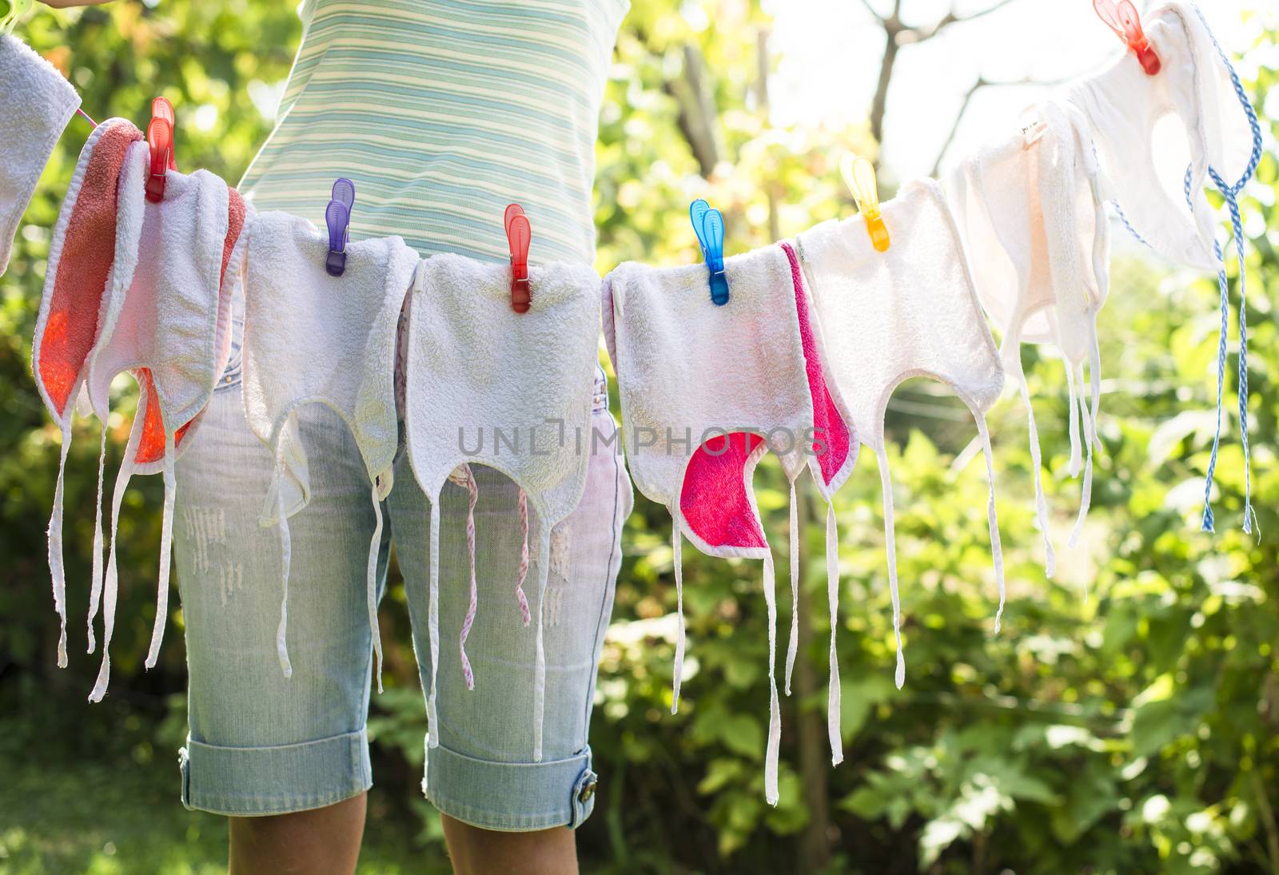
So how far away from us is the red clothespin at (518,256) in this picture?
1.32 meters.
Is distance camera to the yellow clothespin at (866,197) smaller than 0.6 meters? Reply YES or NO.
NO.
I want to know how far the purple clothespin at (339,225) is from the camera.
1.30 meters.
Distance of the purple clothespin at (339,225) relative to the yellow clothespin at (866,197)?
0.40 meters.
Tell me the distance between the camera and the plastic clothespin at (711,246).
1.33 meters.
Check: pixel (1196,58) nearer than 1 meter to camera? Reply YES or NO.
NO.
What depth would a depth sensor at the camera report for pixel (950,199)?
1.35 meters.
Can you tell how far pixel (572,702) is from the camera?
1.37 meters.
